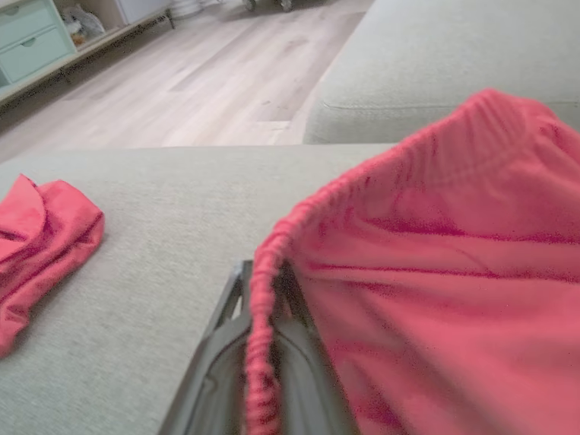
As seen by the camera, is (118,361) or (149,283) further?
(149,283)

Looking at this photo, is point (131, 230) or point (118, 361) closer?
point (118, 361)

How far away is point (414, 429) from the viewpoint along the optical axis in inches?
4.52

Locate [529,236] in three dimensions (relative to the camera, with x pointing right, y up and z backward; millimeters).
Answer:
(87, -7, -143)

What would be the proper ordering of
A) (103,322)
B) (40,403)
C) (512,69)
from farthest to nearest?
(512,69) > (103,322) > (40,403)

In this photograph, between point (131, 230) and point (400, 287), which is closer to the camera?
point (400, 287)

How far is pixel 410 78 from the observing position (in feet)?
1.544

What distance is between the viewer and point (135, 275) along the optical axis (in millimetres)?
235

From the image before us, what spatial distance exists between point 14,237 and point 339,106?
387mm

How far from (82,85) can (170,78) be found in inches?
25.66

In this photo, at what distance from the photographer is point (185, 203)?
0.295 m

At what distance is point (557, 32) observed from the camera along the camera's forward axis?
18.10 inches

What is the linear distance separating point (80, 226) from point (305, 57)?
1.580 m

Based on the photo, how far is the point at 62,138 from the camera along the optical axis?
1522 millimetres

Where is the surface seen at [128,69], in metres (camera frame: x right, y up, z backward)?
(-0.925, 0.844, -2.121)

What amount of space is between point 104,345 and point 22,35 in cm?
215.9

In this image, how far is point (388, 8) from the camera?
0.688 meters

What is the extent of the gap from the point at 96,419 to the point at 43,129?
6.211ft

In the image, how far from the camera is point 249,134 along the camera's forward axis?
1.207 m

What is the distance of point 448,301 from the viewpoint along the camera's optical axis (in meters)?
0.129

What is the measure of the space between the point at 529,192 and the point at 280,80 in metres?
1.477

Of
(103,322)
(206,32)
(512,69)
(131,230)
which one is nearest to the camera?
(103,322)

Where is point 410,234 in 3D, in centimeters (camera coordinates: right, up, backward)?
(4.3, -0.6, -13.8)
